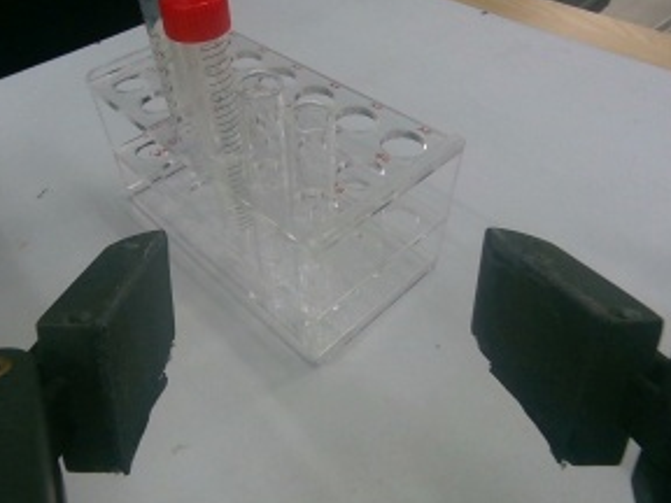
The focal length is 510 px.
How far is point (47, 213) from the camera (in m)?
0.282
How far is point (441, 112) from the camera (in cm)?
32.2
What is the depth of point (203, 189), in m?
0.217
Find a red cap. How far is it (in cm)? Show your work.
Location: (187, 19)
Edge pixels: (161, 17), (229, 17)
Size in the image = 229 - 161 = 68 px
Real size: about 2.0 cm
Depth = focal length * real size / size in the image = 510 * 2.0 / 68 = 15.0 cm
